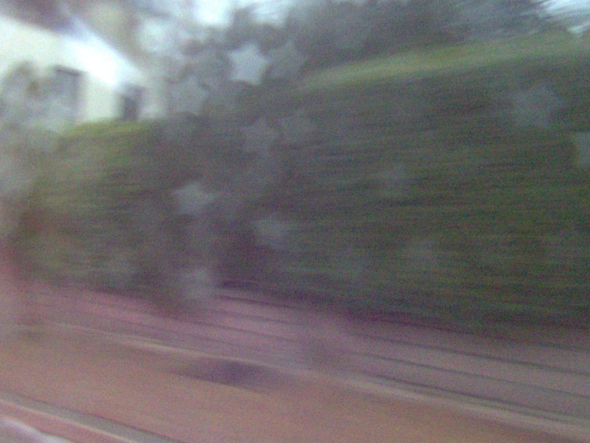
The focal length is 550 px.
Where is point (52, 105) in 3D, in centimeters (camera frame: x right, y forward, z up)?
(-328, 712, 152)

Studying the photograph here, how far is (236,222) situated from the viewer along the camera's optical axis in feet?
15.8

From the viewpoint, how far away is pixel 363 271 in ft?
13.7

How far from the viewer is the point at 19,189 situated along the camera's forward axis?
6.42 meters

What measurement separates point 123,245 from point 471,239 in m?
3.53

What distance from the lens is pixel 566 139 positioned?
350cm

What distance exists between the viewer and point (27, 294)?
22.0 ft

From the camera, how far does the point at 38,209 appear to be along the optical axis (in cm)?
631

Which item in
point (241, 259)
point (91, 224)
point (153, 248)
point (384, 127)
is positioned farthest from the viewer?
point (91, 224)

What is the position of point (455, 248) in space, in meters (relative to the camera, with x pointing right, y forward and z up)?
(1.06, 3.85, -0.17)

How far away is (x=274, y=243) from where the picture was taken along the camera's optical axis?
4.70 m

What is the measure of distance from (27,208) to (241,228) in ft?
10.4

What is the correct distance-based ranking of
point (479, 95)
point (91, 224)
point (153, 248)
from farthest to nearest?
point (91, 224), point (153, 248), point (479, 95)

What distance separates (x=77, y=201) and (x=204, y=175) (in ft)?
6.31

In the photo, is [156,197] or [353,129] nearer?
[353,129]

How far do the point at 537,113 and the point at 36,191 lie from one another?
5.42 metres

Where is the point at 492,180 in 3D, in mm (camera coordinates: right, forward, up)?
(1258, 3725, 259)

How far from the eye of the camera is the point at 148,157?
5.56 meters

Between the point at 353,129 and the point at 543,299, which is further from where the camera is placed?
the point at 353,129

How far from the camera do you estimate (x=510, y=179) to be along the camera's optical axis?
3671 mm

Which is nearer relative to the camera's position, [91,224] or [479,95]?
[479,95]

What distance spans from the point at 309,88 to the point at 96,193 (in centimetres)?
272

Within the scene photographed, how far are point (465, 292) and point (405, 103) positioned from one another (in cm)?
136
